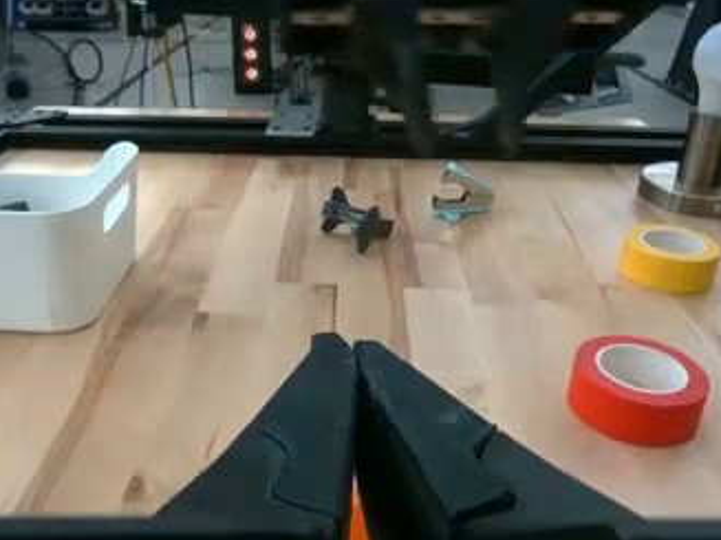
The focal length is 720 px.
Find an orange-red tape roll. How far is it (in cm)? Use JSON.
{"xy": [640, 389], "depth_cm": 38.2}
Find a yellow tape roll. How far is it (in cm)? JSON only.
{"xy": [669, 252], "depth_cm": 54.7}
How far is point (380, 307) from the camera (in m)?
0.491
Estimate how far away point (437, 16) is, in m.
0.346
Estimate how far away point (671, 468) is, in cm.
35.3
